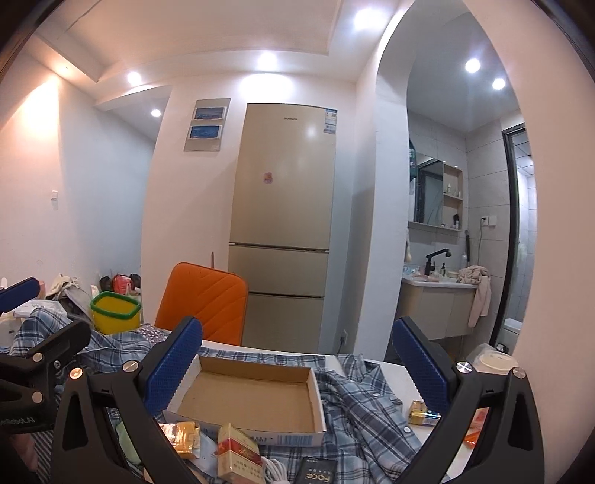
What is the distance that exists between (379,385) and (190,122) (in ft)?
6.885

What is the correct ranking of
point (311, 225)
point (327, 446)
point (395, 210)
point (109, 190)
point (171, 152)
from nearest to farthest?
point (327, 446), point (311, 225), point (395, 210), point (171, 152), point (109, 190)

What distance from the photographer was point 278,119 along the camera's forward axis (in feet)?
3.662

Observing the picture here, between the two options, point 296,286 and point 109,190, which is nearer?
point 296,286

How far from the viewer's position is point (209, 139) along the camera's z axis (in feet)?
5.192

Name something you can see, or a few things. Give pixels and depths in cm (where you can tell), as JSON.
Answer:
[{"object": "black box", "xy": [316, 473]}, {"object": "white cable", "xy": [275, 469]}, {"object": "empty shallow cardboard box", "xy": [249, 398], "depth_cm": 35.0}, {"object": "red cigarette pack", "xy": [238, 454]}, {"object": "blue plaid shirt", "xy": [357, 409], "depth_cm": 30.3}, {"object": "yellow bin", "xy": [115, 312]}]

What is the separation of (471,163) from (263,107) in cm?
197.7

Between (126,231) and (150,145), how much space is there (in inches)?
55.39

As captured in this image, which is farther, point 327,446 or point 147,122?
point 147,122

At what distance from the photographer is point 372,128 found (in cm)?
128.1

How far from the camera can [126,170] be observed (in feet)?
7.942

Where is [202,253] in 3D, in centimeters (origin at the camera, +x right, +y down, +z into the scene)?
(-72.7, 2.0, 164.6)

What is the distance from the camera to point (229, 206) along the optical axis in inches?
64.31

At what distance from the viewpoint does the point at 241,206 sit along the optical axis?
1.140 metres

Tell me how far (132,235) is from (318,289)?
3057 mm

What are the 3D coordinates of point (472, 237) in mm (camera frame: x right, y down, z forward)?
(1621, -124, 1660)

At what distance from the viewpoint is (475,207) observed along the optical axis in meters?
1.620

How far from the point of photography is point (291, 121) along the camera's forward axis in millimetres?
1122
